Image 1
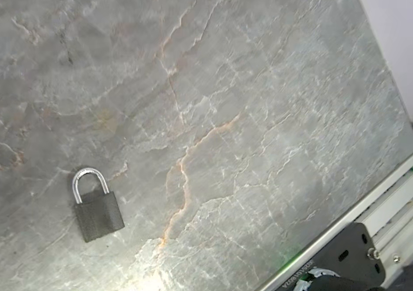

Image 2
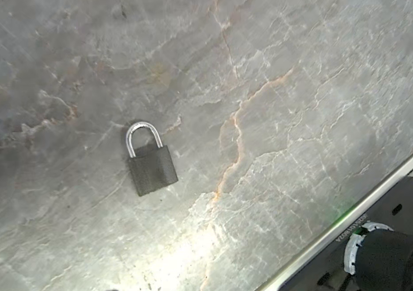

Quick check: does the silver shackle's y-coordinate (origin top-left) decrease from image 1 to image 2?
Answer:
Yes.
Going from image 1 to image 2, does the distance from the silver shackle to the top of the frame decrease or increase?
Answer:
Decrease.
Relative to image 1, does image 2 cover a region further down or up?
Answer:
Down.
